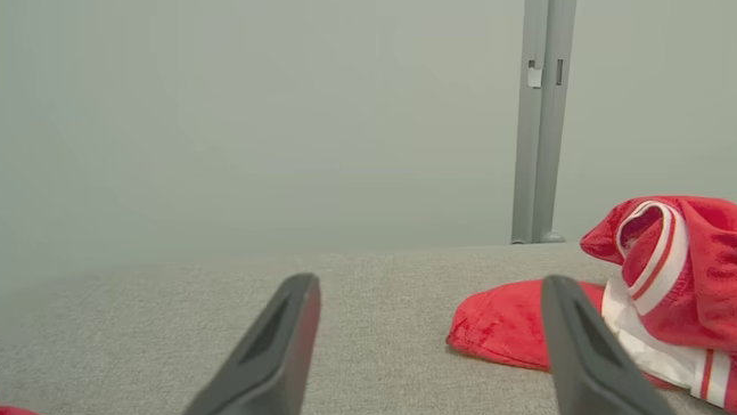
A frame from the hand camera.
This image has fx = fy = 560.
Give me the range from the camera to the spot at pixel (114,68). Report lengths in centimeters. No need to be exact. 76 centimeters
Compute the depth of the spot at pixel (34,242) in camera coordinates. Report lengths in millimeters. 844 millimeters
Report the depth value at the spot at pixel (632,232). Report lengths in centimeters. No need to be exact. 34 centimeters
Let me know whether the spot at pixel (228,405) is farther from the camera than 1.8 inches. yes
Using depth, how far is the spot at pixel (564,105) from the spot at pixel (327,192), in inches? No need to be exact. 14 inches
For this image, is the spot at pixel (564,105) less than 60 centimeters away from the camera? no
